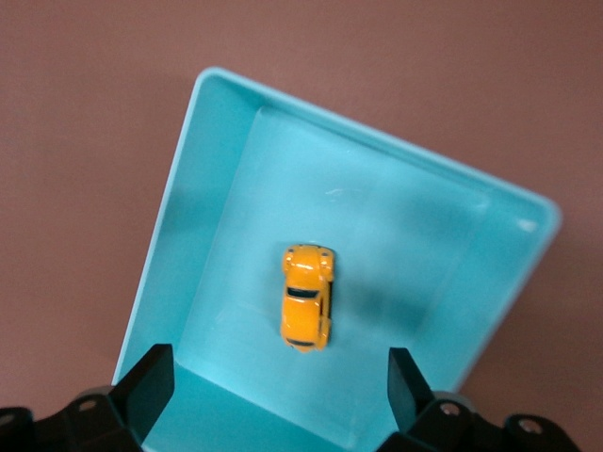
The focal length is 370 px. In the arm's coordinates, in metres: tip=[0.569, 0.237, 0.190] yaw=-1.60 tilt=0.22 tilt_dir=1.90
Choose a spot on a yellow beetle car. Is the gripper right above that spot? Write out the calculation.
Yellow beetle car: pixel (306, 263)
Going straight down, the gripper lands at: (332, 267)
Offset right in the image ≈ -0.022 m
Offset up in the image ≈ 0.006 m
Image right, in the arm's axes = (cos(yaw), sin(yaw)) = (cos(-1.60), sin(-1.60)) = (-0.029, -1.000)
Image up, in the arm's axes = (-sin(yaw), cos(yaw)) = (1.000, -0.029)
Move = offset right × image right + offset up × image up = -0.022 × (-0.029, -1.000) + 0.006 × (1.000, -0.029) = (0.007, 0.022) m
New position = tip + move = (0.569, 0.237) + (0.007, 0.022) = (0.576, 0.259) m
Distance to move = √(0.007² + 0.022²) = 0.023 m
Lined up (within 0.02 m)? 0.023 ≥ 0.02, so no
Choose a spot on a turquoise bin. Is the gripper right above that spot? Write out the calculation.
Turquoise bin: pixel (438, 242)
Going straight down, the gripper lands at: (332, 267)
Offset right in the image ≈ 0.093 m
Offset up in the image ≈ 0.023 m
Image right, in the arm's axes = (cos(yaw), sin(yaw)) = (cos(-1.60), sin(-1.60)) = (-0.029, -1.000)
Image up, in the arm's axes = (-sin(yaw), cos(yaw)) = (1.000, -0.029)
Move = offset right × image right + offset up × image up = 0.093 × (-0.029, -1.000) + 0.023 × (1.000, -0.029) = (0.020, -0.094) m
New position = tip + move = (0.569, 0.237) + (0.020, -0.094) = (0.589, 0.143) m
Distance to move = √(0.020² + (-0.094)²) = 0.096 m
Lined up (within 0.02 m)? 0.096 ≥ 0.02, so no
